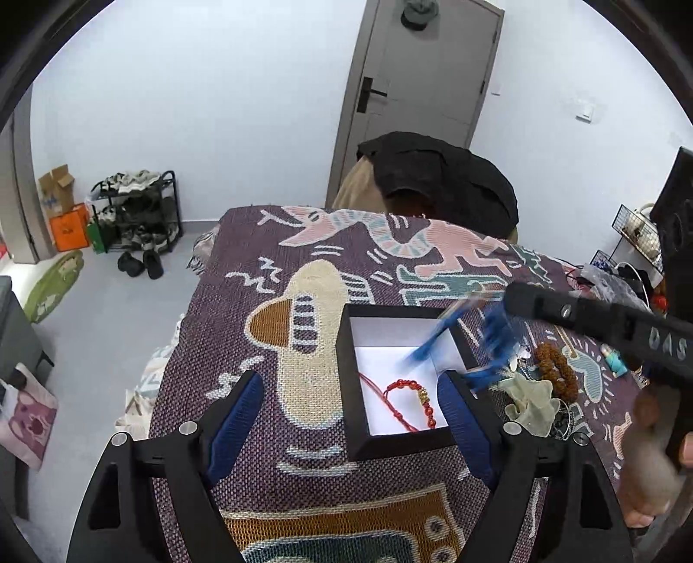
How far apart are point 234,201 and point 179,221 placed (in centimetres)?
43.6

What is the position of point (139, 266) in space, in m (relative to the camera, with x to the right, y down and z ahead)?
(-1.261, -0.209, 1.230)

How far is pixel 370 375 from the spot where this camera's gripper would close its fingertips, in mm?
119

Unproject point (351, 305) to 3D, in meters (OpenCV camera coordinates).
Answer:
(0.002, 0.003, 0.227)

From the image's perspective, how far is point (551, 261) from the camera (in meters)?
0.539

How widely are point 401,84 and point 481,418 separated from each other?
5.681ft

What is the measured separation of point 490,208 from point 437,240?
0.308 metres

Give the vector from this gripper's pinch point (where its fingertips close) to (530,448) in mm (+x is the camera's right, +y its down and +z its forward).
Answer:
(56, 10, -72)

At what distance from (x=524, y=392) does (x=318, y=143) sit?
1610 mm

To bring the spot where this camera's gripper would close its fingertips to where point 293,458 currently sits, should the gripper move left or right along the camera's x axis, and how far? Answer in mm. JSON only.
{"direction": "left", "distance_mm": 42}

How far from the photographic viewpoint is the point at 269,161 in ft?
4.651

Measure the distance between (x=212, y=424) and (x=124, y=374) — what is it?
4.052ft

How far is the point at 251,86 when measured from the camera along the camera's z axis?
41.81 inches

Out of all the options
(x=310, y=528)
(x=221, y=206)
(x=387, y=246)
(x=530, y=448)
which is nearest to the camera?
(x=530, y=448)

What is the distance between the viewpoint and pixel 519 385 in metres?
0.239

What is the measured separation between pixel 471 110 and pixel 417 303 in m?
1.752

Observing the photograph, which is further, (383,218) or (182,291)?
(182,291)

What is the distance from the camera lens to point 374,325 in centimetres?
24.4

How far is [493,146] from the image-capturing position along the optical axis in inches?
49.01

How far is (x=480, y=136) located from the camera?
1345 mm

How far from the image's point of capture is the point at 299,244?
38.4 centimetres

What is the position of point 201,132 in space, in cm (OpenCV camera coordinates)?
(-87.9, -100.7, 117.7)

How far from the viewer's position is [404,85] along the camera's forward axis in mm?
1172

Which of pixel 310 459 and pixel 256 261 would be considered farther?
pixel 256 261

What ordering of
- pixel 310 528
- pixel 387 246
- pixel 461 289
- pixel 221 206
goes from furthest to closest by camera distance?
pixel 221 206 → pixel 387 246 → pixel 461 289 → pixel 310 528

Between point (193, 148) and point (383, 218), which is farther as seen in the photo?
point (193, 148)

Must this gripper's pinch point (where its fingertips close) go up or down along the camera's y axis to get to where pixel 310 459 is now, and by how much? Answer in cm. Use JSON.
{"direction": "down", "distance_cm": 8.5}
